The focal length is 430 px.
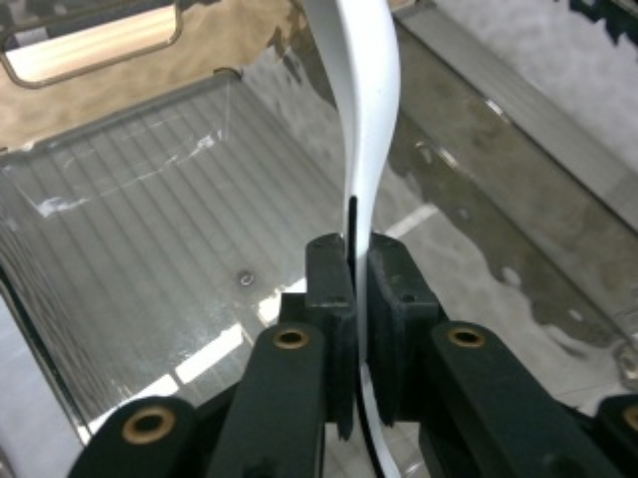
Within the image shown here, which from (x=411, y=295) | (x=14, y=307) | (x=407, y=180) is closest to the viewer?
(x=411, y=295)

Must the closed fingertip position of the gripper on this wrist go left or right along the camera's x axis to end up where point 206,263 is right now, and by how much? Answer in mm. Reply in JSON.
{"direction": "left", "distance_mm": 64}

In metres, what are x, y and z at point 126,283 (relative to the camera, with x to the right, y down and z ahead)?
(-0.088, 0.021, 0.198)

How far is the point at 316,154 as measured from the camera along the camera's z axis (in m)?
0.248

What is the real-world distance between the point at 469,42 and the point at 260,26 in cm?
18.6

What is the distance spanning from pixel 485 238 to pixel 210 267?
0.126 meters

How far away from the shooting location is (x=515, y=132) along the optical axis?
18.9cm

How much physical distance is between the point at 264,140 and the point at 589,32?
0.224 m

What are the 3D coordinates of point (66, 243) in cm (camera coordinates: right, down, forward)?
(-11.8, 0.2, 20.1)

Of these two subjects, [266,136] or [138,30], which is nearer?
[138,30]

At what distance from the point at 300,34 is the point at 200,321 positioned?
0.150 meters

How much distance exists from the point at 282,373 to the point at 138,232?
0.172 meters

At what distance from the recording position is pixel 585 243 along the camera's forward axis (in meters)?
0.190

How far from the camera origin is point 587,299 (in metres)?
0.153

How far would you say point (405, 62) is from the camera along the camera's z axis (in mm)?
213

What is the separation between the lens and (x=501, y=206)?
0.163 metres

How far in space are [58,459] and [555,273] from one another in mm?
199

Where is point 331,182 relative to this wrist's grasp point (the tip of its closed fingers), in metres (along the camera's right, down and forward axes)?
(-0.002, -0.040, 0.133)

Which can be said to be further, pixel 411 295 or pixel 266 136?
pixel 266 136

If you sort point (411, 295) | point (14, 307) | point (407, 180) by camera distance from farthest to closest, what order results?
point (407, 180) → point (14, 307) → point (411, 295)

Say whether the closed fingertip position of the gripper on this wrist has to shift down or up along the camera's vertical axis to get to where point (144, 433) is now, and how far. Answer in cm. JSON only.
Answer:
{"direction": "down", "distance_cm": 1.7}

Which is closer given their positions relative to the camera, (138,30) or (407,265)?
(407,265)

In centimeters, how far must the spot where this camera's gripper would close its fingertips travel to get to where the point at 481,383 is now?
5.8

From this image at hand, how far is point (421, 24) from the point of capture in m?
0.338

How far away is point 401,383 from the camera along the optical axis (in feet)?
0.244

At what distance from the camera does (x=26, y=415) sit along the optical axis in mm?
168

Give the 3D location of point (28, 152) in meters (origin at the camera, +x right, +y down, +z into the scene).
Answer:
(-0.149, -0.044, 0.220)
